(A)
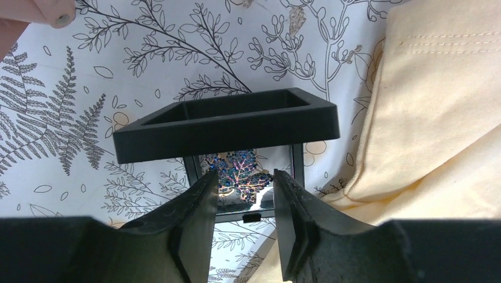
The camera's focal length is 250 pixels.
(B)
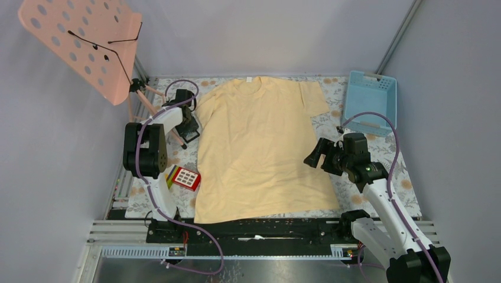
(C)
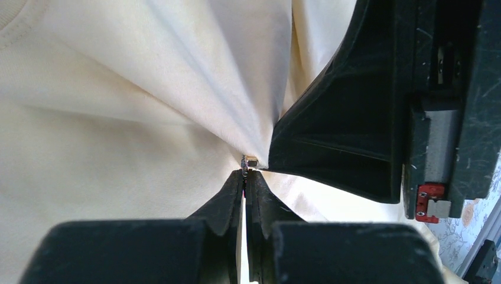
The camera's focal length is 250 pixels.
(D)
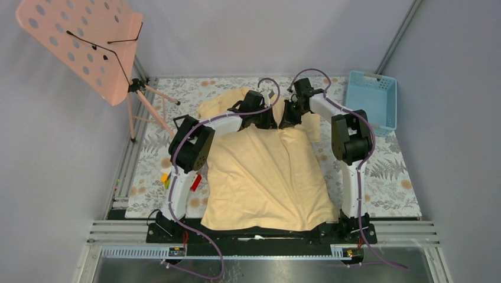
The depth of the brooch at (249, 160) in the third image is 14.2 cm.
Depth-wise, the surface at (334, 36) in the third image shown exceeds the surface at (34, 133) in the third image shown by 8.4 cm.
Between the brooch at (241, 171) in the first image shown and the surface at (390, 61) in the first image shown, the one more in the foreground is the surface at (390, 61) in the first image shown.
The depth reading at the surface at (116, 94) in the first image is 14.1 cm.
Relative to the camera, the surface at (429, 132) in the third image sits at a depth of 7.9 cm.
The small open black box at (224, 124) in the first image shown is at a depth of 7.8 cm.
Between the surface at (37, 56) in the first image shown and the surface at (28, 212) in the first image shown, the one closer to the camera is the surface at (37, 56) in the first image shown.
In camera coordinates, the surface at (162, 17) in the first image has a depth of 12.7 cm.
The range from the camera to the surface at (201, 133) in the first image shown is 7.9 cm.
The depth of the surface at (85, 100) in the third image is 12.6 cm.
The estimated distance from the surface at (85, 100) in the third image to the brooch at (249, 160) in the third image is 8.9 cm.
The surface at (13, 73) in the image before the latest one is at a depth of 11.2 cm.
